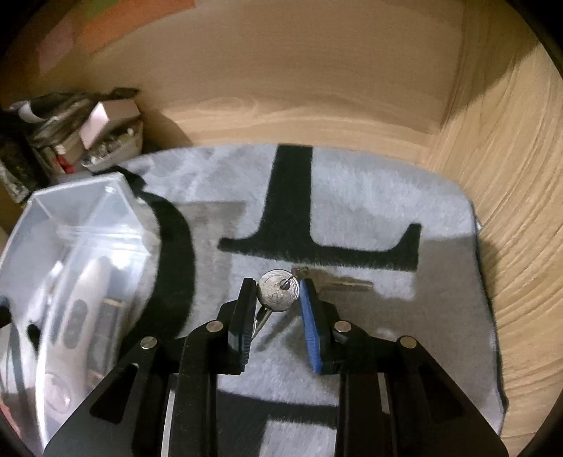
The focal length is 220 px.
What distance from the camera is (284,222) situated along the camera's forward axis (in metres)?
0.185

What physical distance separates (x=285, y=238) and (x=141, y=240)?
0.402 ft

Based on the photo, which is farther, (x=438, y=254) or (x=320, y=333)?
(x=438, y=254)

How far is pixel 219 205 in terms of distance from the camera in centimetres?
19.7

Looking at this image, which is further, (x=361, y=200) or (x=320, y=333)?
(x=361, y=200)

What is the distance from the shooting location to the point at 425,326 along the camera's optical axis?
0.403 ft

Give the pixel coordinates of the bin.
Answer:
[70,225]

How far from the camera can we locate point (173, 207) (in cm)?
19.7

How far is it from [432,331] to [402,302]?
36 millimetres

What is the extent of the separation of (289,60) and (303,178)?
0.480 ft

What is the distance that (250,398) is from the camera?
10.4 centimetres

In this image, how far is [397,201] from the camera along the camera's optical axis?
0.612 feet

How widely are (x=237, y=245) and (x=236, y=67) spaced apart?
0.699ft

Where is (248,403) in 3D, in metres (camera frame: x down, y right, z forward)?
(0.104, -0.016, 0.102)

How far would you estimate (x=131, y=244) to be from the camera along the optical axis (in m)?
0.167

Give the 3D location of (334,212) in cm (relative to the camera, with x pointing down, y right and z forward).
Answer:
(-1.9, 5.3, 19.0)

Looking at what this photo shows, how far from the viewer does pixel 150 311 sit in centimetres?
13.7

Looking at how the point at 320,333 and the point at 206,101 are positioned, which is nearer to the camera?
the point at 320,333

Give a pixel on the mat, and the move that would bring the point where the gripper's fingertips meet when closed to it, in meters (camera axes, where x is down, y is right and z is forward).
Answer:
(369, 197), offset (-0.072, 0.090, 0.064)
